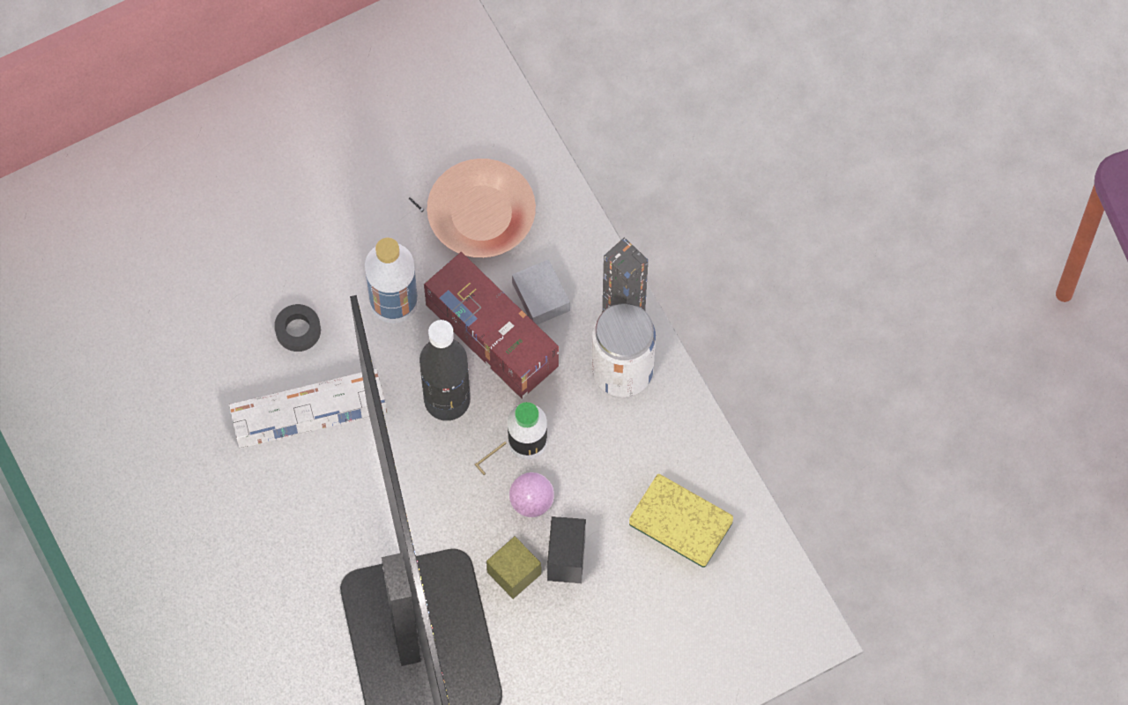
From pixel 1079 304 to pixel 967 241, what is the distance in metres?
0.207

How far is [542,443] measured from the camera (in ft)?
13.736

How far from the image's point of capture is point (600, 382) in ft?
13.865

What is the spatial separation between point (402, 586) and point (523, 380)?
43.1cm

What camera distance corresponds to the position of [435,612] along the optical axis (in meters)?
4.129

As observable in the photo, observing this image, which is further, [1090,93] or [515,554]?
[1090,93]

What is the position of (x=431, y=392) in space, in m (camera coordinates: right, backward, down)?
(-0.167, -4.155, 0.051)

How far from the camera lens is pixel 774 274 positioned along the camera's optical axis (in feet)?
17.483

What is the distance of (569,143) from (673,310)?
34.1 centimetres

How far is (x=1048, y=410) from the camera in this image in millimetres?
5241

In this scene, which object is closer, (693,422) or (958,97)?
(693,422)

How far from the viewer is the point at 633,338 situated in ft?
13.545

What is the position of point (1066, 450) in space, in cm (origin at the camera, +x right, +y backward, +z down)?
(79.5, -521.6, 15.5)

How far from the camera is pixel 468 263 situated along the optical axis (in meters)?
4.238

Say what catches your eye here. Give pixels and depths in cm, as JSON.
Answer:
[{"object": "box", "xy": [624, 276], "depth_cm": 410.0}]

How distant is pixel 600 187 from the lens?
212.06 inches

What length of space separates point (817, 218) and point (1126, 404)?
0.581 metres

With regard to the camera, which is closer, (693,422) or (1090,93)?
(693,422)
